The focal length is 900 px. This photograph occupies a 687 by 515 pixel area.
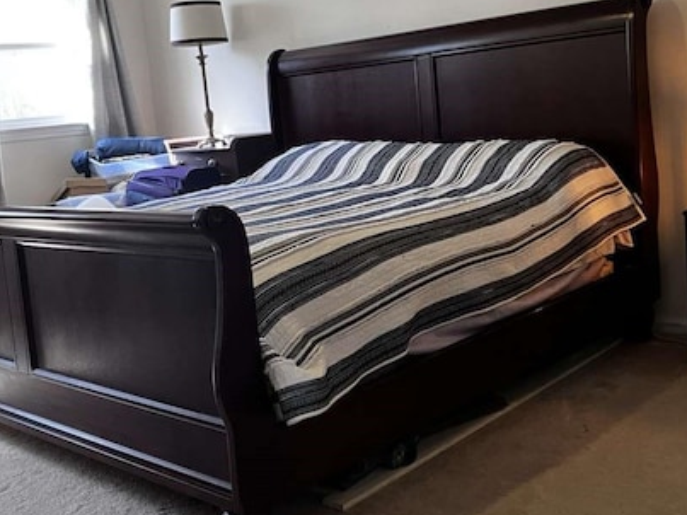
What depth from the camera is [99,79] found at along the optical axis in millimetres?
5245

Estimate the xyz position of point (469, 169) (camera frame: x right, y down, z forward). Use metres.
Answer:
(0.48, -0.33, 3.43)

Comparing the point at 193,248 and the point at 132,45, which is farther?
the point at 132,45

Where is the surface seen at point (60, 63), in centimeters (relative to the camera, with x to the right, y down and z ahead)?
(-166, -113, 522)

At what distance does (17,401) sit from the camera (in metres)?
2.82

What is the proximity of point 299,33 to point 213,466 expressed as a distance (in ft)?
9.87

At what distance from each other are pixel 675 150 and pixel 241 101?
2509 mm

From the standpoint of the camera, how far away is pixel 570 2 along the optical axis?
3.61 metres

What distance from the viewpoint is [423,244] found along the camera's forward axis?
262 centimetres

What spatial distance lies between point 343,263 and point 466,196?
867mm

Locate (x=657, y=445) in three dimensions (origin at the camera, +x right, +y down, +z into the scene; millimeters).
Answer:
(884, 530, 2602)

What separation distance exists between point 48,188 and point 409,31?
236 centimetres

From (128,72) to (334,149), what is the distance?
1.97m

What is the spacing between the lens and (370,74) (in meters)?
4.18

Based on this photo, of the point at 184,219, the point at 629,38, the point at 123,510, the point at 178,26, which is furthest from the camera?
the point at 178,26

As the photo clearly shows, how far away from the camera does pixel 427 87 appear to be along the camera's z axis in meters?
3.96

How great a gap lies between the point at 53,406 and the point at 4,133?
2758mm

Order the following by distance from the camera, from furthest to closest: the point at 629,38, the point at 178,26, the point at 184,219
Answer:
1. the point at 178,26
2. the point at 629,38
3. the point at 184,219

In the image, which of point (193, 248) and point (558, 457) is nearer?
point (193, 248)

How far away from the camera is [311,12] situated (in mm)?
4570

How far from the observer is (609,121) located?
3.44m

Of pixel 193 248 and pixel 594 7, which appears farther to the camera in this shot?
pixel 594 7

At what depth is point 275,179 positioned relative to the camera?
13.2 ft
